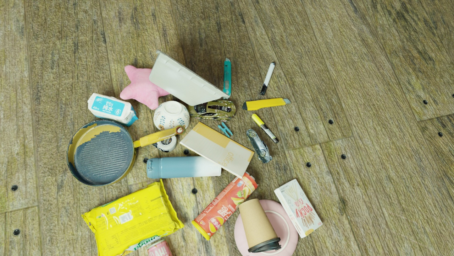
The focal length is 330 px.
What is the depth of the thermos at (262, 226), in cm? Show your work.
Opposite edges: (254, 199), (265, 251)
Physical size parallel to the image plane ~ 14.7 cm
Apparent size = sqrt((265 - 254)**2 + (251 - 199)**2) = 53 px
Depth = focal length * physical size / apparent size = 330 * 14.7 / 53 = 91.5 cm
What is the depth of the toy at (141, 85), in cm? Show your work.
Opposite edges: (126, 86), (169, 93)
Physical size parallel to the image plane ~ 13.7 cm
Apparent size = sqrt((169 - 126)**2 + (93 - 86)**2) = 44 px
Depth = focal length * physical size / apparent size = 330 * 13.7 / 44 = 102.8 cm
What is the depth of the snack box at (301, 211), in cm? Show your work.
Opposite edges: (284, 184), (312, 231)
Physical size parallel to the image plane ~ 16.5 cm
Apparent size = sqrt((312 - 284)**2 + (231 - 184)**2) = 55 px
Depth = focal length * physical size / apparent size = 330 * 16.5 / 55 = 99.0 cm
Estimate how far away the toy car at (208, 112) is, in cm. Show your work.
Opposite edges: (187, 106), (235, 112)
Physical size parallel to the image plane ~ 15.8 cm
Apparent size = sqrt((235 - 187)**2 + (112 - 106)**2) = 48 px
Depth = focal length * physical size / apparent size = 330 * 15.8 / 48 = 108.6 cm
